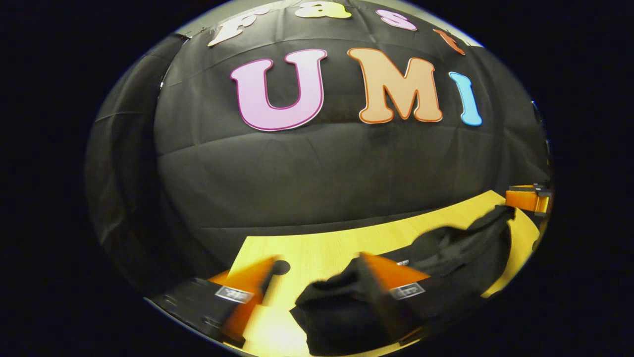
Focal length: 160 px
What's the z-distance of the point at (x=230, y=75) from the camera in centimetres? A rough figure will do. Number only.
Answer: 34
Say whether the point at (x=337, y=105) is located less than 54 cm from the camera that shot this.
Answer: yes
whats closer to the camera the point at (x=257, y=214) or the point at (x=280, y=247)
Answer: point at (x=280, y=247)
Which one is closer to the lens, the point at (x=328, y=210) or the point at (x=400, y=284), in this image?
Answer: point at (x=400, y=284)
